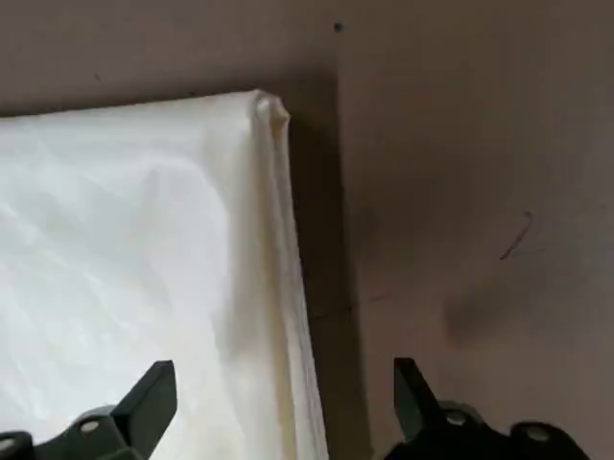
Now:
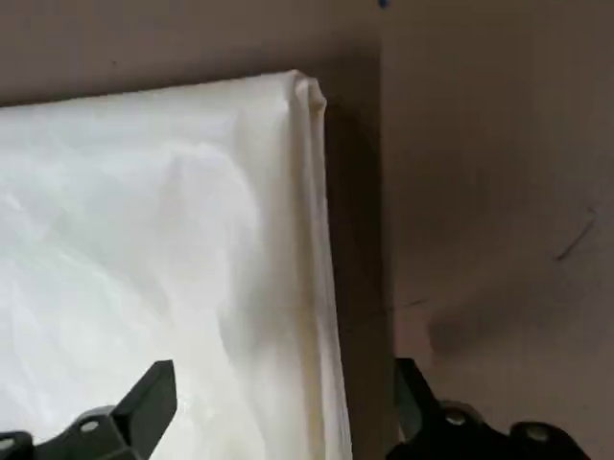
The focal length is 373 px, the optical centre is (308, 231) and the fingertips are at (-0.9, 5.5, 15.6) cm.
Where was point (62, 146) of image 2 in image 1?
[50, 155]
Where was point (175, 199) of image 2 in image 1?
[154, 205]
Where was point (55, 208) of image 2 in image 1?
[48, 214]
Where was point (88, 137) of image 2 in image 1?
[74, 148]
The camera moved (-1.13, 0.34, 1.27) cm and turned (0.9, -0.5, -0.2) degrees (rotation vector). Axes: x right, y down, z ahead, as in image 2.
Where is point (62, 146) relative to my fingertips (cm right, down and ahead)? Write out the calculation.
Match in image 1: (50, 155)
Lens distortion: small
With the camera's turn undone = (50, 155) rotated by (-0.9, 0.5, 0.2) degrees = (56, 161)
Parallax in y = 161 - 146 = 15 px
Pixels from centre = 161 - 231 = -70 px
Depth = (focal length · move down - pixels from centre · move ahead) / parallax = (373 · 0.34 - (-70) · 1.27) / 15 = (126.82 - (-88.9)) / 15 = 215.72 / 15 = 14.4 cm
Right of the camera ≈ -9.6 cm
Down from the camera ≈ -3.4 cm
From the fingertips = (right, down, depth) - fingertips = (-9.6, -3.4, 14.4) - (-0.9, 5.5, 15.6) = (-8.7, -8.9, -1.2) cm
Between the fingers? no
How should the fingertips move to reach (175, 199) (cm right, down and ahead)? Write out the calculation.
Match in image 1: (154, 205)
Lens distortion: small
With the camera's turn undone = (154, 205) rotated by (-0.9, 0.5, 0.2) degrees = (158, 210)
Parallax in x = 158 - 175 = -17 px
Pixels from centre = 158 - 308 = -150 px
Depth = (focal length · move right - pixels from centre · move ahead) / parallax = (373 · (-1.13) - (-150) · 1.27) / (-17) = (-421.49 - (-190.5)) / (-17) = -230.99 / (-17) = 13.6 cm
Right of the camera = (x - centre x) · depth / focal length = (175 - 308) · 13.6 / 373 = -4.8 cm
Down from the camera = (y - centre y) · depth / focal length = (199 - 231) · 13.6 / 373 = -1.2 cm
From the fingertips = (right, down, depth) - fingertips = (-4.8, -1.2, 13.6) - (-0.9, 5.5, 15.6) = (-3.9, -6.7, -2.0) cm
Between the fingers? no
